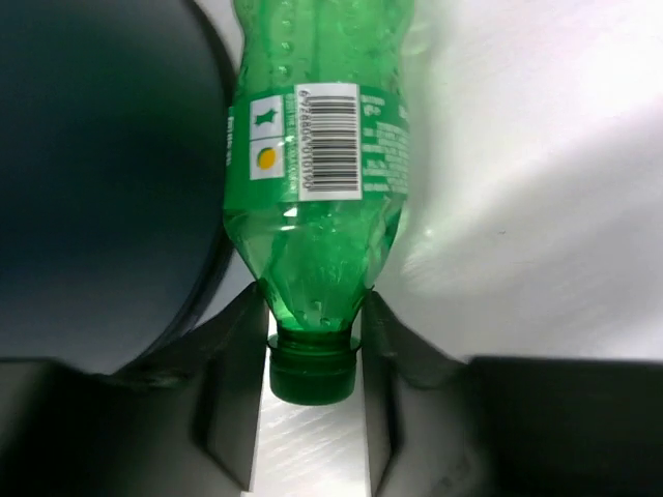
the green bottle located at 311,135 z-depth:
4.3 inches.
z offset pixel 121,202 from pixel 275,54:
2.3 inches.
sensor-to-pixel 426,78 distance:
6.3 inches.
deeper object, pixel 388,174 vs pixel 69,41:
Pixel 69,41.
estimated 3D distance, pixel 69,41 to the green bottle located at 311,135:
5.9 inches.
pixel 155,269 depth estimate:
6.6 inches.
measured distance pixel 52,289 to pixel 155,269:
2.2 inches.
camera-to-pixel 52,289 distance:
7.1 inches.
